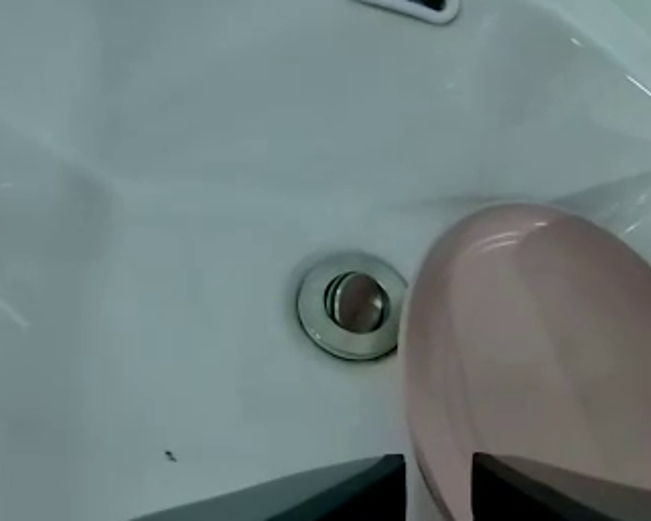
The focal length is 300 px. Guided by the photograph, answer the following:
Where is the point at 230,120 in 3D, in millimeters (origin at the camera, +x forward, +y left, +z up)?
(160, 51, 71)

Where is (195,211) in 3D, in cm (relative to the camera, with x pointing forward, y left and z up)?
(17.5, 7.1, 2.7)

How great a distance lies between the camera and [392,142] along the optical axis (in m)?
0.170

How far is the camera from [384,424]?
0.136 metres

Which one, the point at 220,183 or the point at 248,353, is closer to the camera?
the point at 248,353

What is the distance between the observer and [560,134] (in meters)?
0.157

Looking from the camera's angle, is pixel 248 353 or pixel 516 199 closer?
pixel 248 353

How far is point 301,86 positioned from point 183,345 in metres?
0.133

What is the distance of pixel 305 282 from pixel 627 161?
0.257 metres

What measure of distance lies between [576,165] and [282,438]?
0.254 meters

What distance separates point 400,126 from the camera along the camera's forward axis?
163 millimetres

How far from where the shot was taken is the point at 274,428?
0.131m

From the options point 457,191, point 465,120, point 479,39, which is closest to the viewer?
point 479,39

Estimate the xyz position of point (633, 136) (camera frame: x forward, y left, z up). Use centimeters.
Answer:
(14.8, -21.6, 10.6)

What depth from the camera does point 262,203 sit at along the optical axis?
0.179 m

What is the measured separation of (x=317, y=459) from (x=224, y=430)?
1.70 inches

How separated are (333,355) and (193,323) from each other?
0.225 feet

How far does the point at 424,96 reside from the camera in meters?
0.151

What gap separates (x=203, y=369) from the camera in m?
0.139

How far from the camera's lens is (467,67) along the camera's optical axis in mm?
139

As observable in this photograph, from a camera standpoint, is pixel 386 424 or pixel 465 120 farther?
pixel 465 120

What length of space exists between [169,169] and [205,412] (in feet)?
0.416

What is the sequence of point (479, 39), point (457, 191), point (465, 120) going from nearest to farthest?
point (479, 39) < point (465, 120) < point (457, 191)
